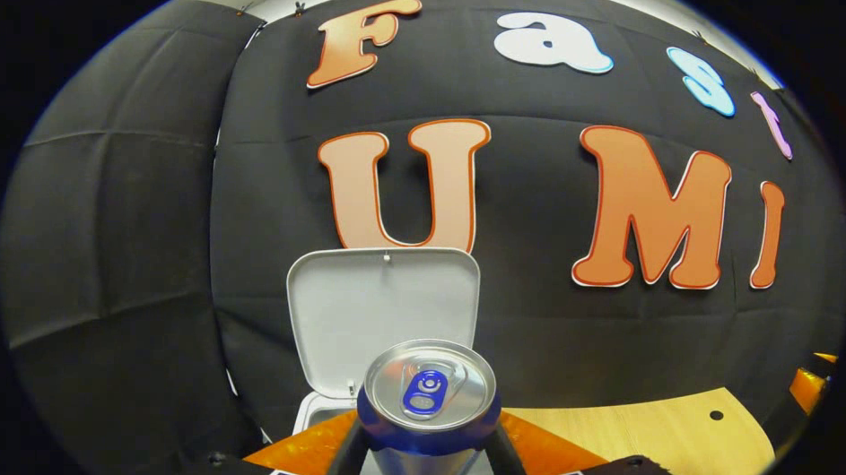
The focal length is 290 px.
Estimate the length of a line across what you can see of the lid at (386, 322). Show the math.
Actual size: about 23.3 cm
Edges: (291, 324), (475, 321)
Size in pixels = sqrt((475 - 291)^2 + (324 - 321)^2) = 184 px
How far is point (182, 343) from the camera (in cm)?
45.6
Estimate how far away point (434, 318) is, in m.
0.35
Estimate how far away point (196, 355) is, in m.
0.49
